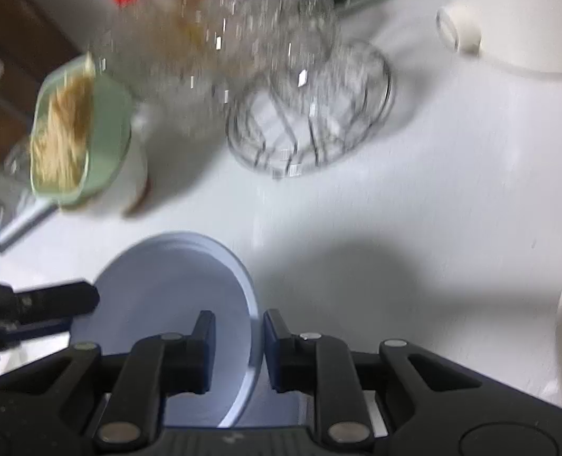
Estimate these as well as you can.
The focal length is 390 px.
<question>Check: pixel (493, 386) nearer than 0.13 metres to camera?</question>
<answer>Yes</answer>
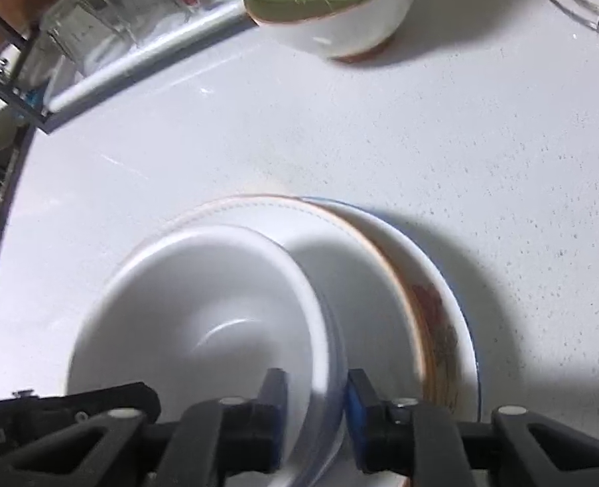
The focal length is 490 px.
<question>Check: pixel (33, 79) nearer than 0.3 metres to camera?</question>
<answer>No</answer>
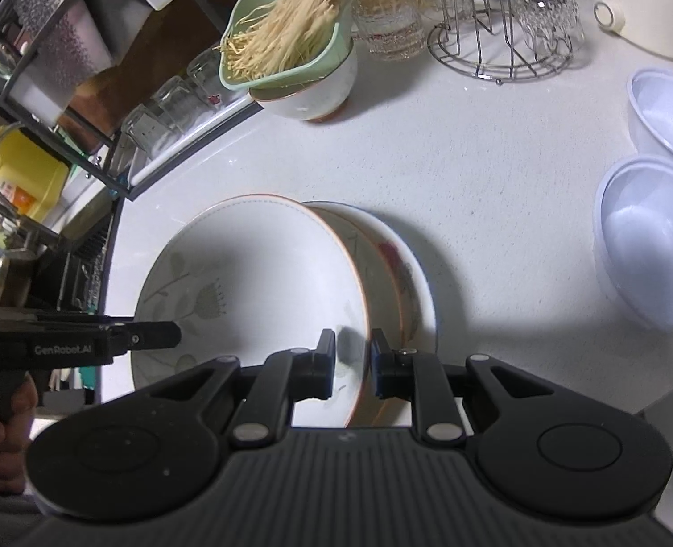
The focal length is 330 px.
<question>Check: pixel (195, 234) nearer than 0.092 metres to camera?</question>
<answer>No</answer>
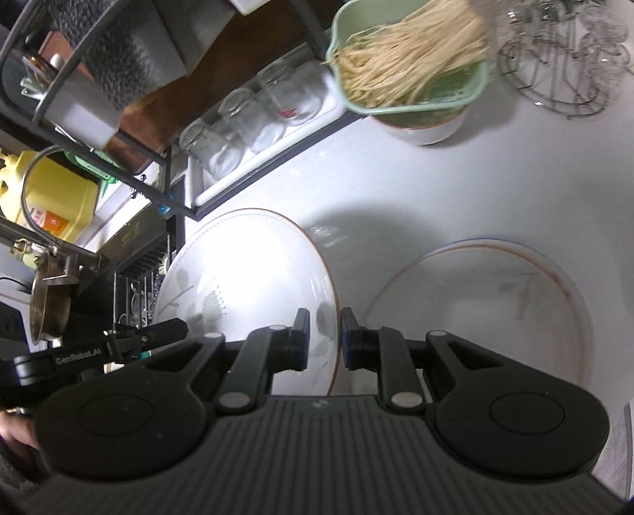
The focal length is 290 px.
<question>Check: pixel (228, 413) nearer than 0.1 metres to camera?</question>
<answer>Yes</answer>
